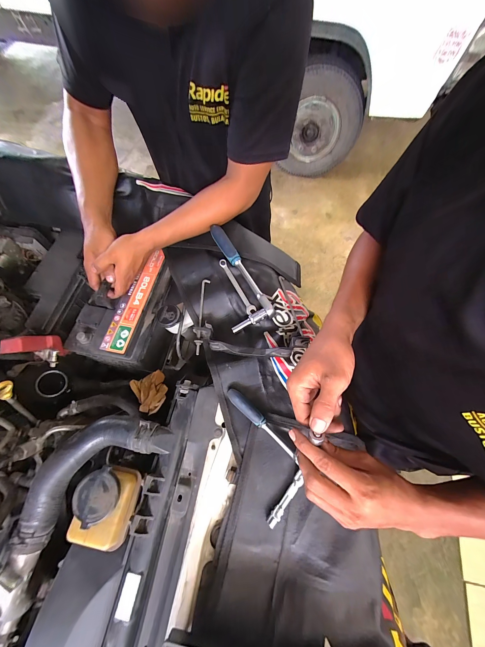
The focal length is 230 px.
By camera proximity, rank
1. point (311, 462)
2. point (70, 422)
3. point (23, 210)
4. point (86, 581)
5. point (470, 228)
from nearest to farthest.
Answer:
point (470, 228)
point (311, 462)
point (86, 581)
point (70, 422)
point (23, 210)

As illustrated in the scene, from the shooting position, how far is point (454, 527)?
0.248m

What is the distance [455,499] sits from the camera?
25.2cm

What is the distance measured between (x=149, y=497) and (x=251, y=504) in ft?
0.516

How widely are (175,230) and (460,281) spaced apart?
17.96 inches

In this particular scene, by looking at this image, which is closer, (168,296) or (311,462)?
(311,462)

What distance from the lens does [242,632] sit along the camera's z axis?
0.293 metres

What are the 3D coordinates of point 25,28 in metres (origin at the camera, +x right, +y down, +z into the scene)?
(-0.872, -1.184, 0.957)

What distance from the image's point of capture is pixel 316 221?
6.759 ft

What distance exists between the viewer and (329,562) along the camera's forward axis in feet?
1.074

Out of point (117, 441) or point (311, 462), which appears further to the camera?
point (117, 441)

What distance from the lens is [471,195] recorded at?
0.609 ft

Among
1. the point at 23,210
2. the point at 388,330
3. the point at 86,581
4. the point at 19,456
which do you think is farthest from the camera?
the point at 23,210

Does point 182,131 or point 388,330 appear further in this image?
point 182,131

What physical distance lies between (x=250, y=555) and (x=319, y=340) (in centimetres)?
33.3

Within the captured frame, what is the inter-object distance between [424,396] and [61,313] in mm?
687

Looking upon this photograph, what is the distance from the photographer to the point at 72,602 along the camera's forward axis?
0.317m

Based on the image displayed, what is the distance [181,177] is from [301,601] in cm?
76.9

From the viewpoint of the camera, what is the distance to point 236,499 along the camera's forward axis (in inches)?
13.87

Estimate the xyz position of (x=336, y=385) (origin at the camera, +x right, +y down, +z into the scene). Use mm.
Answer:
(108, 72, 261)

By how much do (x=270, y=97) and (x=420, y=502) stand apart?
63.0cm

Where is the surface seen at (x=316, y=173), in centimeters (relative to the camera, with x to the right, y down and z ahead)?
(76.3, -154.2, 239.3)

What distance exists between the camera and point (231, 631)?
29.3 cm
